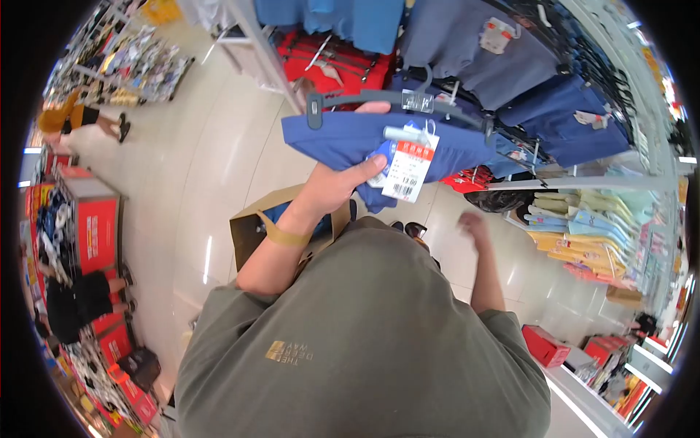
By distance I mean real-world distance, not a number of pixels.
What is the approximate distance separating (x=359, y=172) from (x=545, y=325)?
2781 mm

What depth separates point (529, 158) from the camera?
60.1 centimetres

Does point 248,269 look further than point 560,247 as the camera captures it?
No

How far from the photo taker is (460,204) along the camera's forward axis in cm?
145.4

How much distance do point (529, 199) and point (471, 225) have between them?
0.82m

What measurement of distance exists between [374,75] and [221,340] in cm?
69.3

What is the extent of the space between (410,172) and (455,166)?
3.35 inches

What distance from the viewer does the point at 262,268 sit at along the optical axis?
0.975ft

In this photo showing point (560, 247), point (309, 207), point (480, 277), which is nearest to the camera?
point (309, 207)

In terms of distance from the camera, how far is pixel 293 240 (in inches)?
11.80

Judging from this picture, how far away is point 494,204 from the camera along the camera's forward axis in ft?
4.20

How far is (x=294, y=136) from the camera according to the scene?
0.21 metres

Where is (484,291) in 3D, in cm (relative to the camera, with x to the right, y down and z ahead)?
(28.4, 15.5, 44.7)

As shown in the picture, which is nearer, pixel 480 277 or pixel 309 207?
pixel 309 207

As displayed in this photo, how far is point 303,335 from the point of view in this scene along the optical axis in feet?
0.61

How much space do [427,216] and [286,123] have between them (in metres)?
1.43

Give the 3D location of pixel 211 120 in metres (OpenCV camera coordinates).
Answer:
(-1.070, -0.739, 1.199)

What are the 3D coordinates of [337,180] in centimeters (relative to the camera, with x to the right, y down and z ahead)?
(-2.8, -5.0, 25.6)

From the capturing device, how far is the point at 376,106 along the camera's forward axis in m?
0.21

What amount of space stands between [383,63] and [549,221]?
101.1 centimetres

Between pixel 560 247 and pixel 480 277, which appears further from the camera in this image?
pixel 560 247

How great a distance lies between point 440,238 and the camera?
157.6 centimetres

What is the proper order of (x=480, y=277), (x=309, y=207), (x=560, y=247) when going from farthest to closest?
(x=560, y=247), (x=480, y=277), (x=309, y=207)
